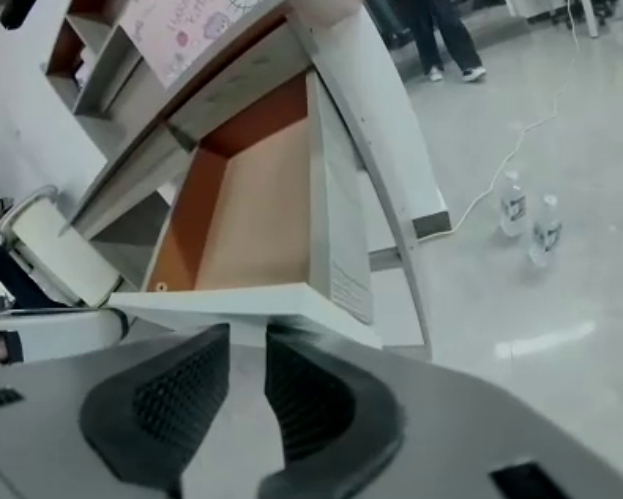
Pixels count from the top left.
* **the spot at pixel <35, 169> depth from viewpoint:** 95.4 centimetres
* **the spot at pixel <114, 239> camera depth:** 62.8 centimetres
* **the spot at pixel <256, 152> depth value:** 28.9 centimetres
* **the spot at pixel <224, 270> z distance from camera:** 23.9 centimetres
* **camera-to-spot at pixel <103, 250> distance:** 59.5 centimetres
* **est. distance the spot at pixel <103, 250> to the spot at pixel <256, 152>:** 69.4 centimetres
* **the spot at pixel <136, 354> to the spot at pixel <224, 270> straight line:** 17.4 centimetres
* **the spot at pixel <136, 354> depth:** 6.9 centimetres
